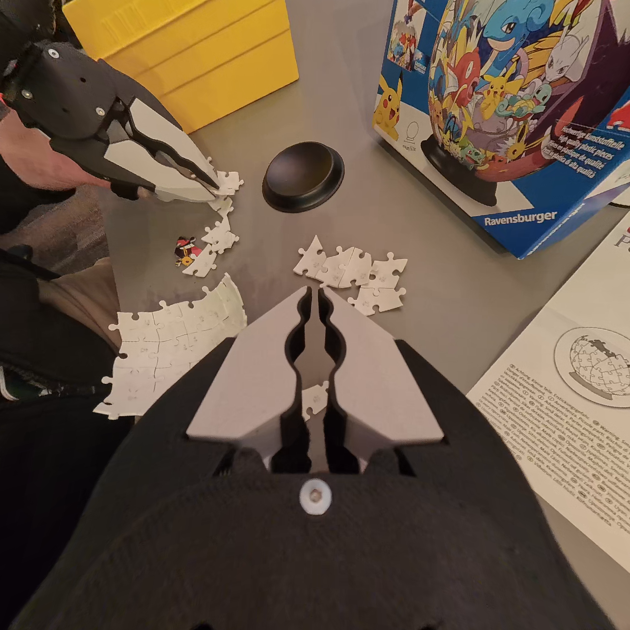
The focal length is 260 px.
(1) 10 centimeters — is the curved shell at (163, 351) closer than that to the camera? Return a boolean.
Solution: False
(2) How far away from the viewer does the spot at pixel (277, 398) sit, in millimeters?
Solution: 73 millimeters
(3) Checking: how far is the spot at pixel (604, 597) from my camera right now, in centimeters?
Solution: 13.4 centimeters
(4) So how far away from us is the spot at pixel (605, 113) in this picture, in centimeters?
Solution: 12.4 centimeters
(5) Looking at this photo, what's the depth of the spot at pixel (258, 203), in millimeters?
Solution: 291 millimeters
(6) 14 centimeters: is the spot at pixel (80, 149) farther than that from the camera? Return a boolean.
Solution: True
